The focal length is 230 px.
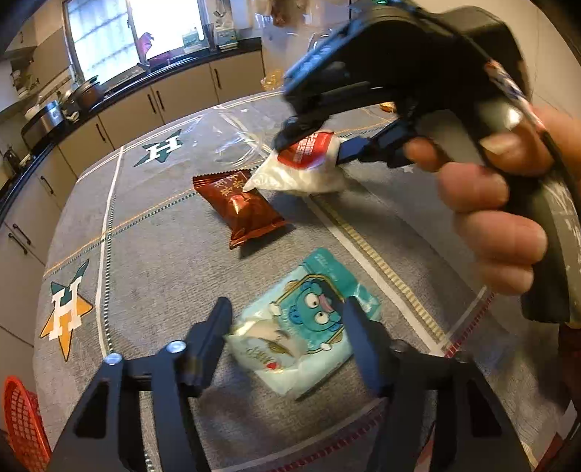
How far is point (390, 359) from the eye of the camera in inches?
2.63

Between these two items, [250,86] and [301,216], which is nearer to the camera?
[301,216]

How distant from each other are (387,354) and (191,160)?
28.9 cm

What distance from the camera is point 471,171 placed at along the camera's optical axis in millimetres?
66

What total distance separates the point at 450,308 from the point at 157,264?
226 mm

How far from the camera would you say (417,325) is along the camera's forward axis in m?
0.121

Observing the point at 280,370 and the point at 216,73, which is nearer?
the point at 280,370

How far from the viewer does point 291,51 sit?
83.3cm

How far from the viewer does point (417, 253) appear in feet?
0.508

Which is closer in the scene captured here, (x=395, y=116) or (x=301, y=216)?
(x=301, y=216)

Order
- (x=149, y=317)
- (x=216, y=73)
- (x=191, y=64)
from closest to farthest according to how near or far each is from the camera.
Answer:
(x=149, y=317)
(x=191, y=64)
(x=216, y=73)

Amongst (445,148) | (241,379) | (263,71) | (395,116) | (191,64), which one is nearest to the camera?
(445,148)

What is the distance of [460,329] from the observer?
113 mm

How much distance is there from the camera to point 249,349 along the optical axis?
0.322 feet

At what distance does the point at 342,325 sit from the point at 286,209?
0.112 metres

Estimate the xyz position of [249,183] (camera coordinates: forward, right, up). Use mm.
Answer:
(165, -31, 39)

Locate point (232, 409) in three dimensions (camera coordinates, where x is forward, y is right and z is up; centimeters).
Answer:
(9.7, -3.3, -9.7)

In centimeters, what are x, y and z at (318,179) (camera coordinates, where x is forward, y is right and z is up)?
(17.0, 2.1, 4.3)

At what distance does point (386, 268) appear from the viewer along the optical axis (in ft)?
0.491

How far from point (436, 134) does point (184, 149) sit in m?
0.310

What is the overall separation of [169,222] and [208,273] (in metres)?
0.078

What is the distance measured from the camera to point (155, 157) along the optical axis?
0.287 meters

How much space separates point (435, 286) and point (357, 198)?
101mm
